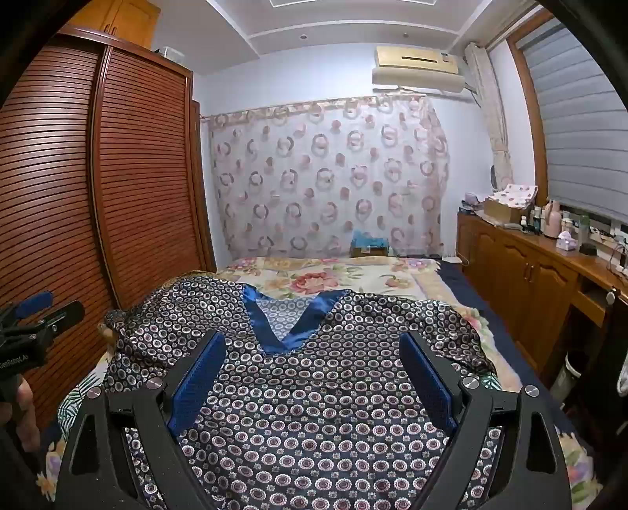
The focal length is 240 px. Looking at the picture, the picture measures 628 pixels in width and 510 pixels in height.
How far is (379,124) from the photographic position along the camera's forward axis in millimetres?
1830

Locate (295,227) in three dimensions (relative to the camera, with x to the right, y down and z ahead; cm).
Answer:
(-15.7, -38.8, 225.7)

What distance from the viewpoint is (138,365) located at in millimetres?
297

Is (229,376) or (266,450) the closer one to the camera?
(266,450)

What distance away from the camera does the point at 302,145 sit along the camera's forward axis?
1995mm

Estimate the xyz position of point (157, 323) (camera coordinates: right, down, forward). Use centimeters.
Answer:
(-27.6, 9.8, 36.6)

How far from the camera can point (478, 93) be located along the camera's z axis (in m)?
1.367

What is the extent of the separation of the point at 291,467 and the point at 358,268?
1.325 meters

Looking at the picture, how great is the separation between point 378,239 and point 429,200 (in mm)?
605

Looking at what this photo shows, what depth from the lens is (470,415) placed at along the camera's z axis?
5.4cm

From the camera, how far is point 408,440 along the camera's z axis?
0.651 ft

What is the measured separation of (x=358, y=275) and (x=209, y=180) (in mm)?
1798

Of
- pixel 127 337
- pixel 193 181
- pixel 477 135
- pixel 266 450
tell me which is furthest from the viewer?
pixel 477 135

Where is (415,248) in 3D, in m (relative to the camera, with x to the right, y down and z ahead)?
(0.961, -0.187, 2.133)

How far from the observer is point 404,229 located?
2095 mm

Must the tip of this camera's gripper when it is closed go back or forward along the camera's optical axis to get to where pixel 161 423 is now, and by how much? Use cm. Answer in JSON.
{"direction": "back", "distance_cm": 7.7}

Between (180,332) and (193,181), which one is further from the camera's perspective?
(193,181)

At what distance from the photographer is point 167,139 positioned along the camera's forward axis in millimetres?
1001

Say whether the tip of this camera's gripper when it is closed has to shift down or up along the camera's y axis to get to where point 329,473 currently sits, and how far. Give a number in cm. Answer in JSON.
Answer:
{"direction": "down", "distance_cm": 16.1}

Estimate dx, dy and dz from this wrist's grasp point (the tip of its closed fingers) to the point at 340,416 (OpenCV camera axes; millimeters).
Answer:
(31, 134, 115)

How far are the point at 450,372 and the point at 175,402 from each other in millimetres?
99

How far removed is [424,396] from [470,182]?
8.044 ft

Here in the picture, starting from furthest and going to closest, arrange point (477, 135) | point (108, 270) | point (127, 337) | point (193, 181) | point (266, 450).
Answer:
point (477, 135) > point (193, 181) > point (108, 270) > point (127, 337) > point (266, 450)

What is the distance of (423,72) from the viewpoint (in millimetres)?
1427

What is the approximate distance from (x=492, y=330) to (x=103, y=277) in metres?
1.510

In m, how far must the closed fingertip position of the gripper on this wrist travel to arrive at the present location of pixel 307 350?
0.256
